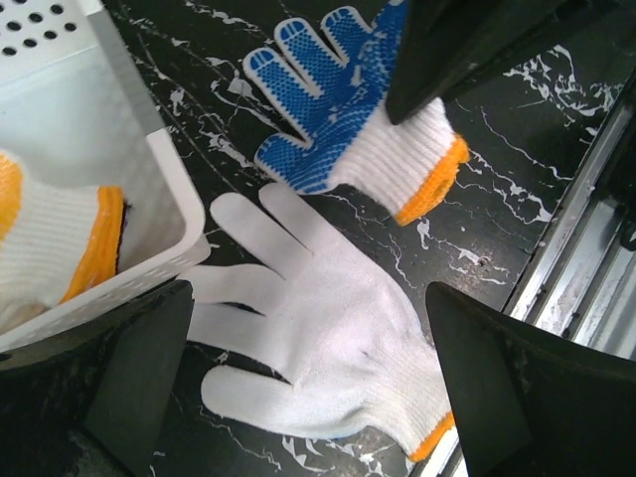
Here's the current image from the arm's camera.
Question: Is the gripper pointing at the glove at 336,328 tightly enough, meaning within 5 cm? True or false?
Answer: false

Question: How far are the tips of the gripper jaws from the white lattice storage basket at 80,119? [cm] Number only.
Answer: 24.3

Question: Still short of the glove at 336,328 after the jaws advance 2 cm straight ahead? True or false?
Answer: true

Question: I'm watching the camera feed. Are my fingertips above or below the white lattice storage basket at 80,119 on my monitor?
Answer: below

